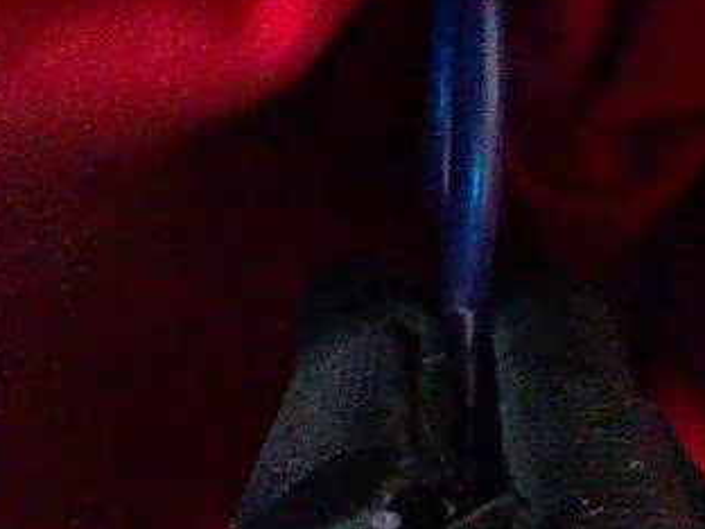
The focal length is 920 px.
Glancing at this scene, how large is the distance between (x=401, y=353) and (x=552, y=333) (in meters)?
0.013

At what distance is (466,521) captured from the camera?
0.063m

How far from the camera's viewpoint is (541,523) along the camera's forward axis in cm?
6.1

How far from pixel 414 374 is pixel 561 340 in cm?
1.2

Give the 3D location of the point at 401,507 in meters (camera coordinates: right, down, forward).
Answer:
(0.003, 0.016, 0.061)

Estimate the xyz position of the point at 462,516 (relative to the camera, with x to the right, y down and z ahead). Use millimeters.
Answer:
(7, 17, 63)

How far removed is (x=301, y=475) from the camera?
0.216 feet

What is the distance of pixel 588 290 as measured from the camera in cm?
7.9

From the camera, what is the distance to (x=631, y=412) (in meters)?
0.067

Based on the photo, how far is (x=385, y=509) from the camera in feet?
0.199

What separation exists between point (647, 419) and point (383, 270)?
25mm

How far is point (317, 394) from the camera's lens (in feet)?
0.232

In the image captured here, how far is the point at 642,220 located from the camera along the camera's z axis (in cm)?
10.7

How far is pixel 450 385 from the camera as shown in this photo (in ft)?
0.245

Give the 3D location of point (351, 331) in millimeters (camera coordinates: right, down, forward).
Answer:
(0, 5, 75)
